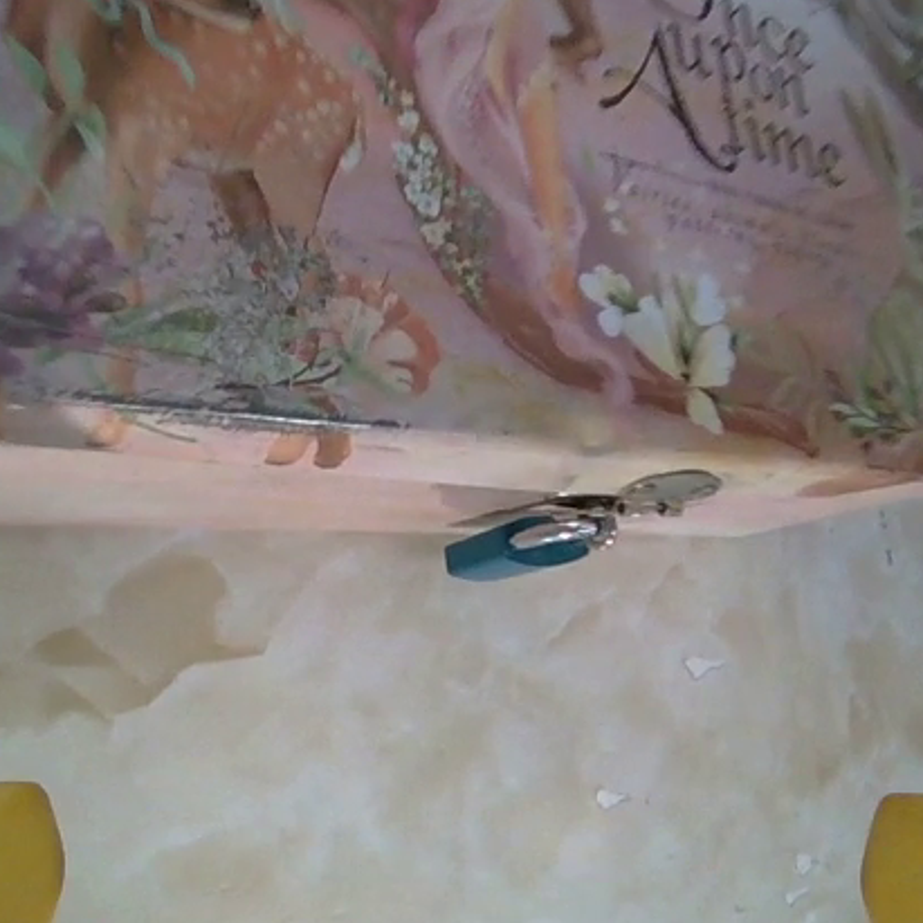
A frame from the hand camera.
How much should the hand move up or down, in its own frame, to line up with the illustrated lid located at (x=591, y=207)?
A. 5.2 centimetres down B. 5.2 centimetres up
B
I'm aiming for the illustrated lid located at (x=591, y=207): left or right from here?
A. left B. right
B
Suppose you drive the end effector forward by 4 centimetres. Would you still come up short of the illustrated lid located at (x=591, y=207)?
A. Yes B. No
A
